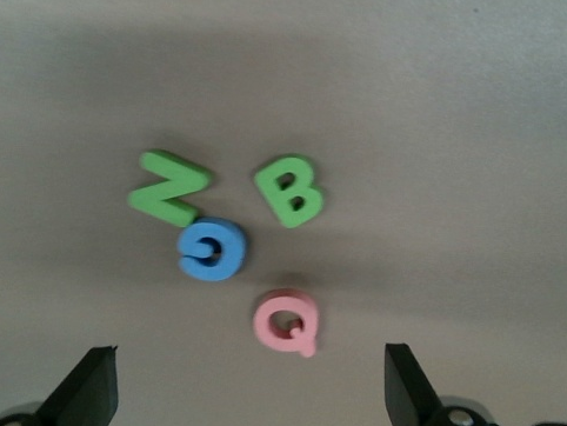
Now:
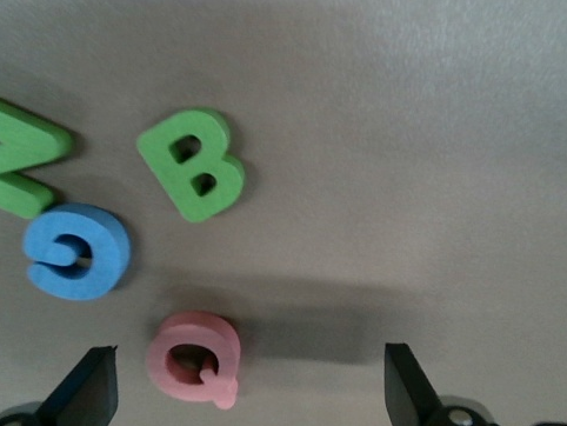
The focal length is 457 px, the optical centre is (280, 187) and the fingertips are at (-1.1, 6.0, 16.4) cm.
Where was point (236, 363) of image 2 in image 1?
[315, 323]
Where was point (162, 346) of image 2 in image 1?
[266, 312]
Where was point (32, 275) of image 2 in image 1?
[182, 265]
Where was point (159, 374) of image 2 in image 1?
[263, 332]
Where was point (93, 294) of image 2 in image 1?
[222, 276]
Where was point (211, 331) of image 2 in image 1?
[298, 300]
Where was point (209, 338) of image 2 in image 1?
[297, 305]
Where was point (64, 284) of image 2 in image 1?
[203, 270]
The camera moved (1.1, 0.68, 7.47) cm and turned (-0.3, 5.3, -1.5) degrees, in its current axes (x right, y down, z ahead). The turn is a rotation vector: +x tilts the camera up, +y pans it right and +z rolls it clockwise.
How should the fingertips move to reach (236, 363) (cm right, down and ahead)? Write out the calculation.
In image 1: (315, 323)
Lens distortion: small
Corrected for the turn = (315, 323) rotated by (0.3, -5.3, 1.5) degrees = (269, 320)
Disparity in y = 320 - 363 = -43 px
Pixels from centre = 320 - 187 = 133 px
Depth = (focal length * move down - pixels from centre * move ahead) / disparity = (457 * 0.68 - 133 * 7.47) / (-43) = (310.76 - 993.51) / (-43) = -682.75 / (-43) = 15.9 cm
Right of the camera = (x - centre x) * depth / focal length = (236 - 280) * 15.9 / 457 = -1.5 cm
Down from the camera = (y - centre y) * depth / focal length = (363 - 187) * 15.9 / 457 = 6.1 cm
Offset = (right, down, depth) - fingertips = (-1.5, 6.1, 15.9) - (-1.1, 6.0, 16.4) = (-0.4, 0.1, -0.5) cm
Between the fingers? yes
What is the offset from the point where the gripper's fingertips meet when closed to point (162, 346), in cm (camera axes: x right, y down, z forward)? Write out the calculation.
In image 1: (266, 312)
Lens distortion: small
Corrected for the turn = (266, 312) rotated by (0.3, -5.3, 1.5) degrees = (220, 309)
Disparity in x = 220 - 162 = 58 px
Pixels from centre = 220 - 280 = -60 px
Depth = (focal length * move right - pixels from centre * move ahead) / disparity = (457 * 1.1 - (-60) * 7.47) / 58 = (502.7 - (-448.2)) / 58 = 950.9 / 58 = 16.4 cm
Right of the camera = (x - centre x) * depth / focal length = (162 - 280) * 16.4 / 457 = -4.2 cm
Down from the camera = (y - centre y) * depth / focal length = (346 - 187) * 16.4 / 457 = 5.7 cm
Offset = (right, down, depth) - fingertips = (-4.2, 5.7, 16.4) - (-1.1, 6.0, 16.4) = (-3.1, -0.3, 0.0) cm
Between the fingers? maybe
